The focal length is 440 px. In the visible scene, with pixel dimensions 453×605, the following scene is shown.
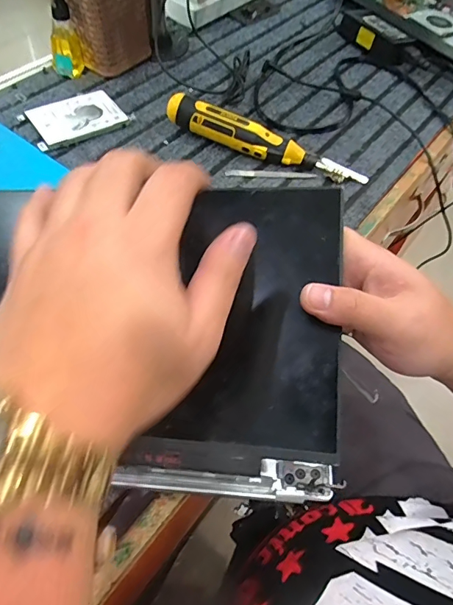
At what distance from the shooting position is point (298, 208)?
1.018 ft

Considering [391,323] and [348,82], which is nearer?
[391,323]

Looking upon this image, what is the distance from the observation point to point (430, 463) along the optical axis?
1.680 feet

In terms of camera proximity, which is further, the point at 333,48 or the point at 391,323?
the point at 333,48

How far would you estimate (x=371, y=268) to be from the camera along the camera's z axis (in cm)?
29.2

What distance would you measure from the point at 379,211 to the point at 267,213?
22.3 cm

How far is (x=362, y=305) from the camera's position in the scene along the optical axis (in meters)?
0.264

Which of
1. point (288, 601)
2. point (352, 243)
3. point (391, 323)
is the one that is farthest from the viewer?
point (288, 601)

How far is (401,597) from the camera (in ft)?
0.900

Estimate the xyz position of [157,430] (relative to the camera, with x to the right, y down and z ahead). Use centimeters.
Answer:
(-4.5, 8.4, 29.0)

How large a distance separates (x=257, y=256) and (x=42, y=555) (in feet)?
0.718

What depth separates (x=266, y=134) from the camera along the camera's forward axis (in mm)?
488

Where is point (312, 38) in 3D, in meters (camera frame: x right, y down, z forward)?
(0.129, -0.395, 0.663)

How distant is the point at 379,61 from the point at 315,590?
649 mm

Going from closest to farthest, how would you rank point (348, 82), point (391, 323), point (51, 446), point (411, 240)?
point (51, 446) → point (391, 323) → point (348, 82) → point (411, 240)

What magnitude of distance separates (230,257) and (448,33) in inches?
26.47

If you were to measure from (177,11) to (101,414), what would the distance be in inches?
26.17

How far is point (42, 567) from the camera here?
0.485 ft

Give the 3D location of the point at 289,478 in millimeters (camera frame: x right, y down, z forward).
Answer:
(46, 129, 323)

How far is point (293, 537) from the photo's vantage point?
0.389 m

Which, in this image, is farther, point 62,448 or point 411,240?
point 411,240

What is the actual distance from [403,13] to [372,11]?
5.5 centimetres

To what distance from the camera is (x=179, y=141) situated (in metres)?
0.514
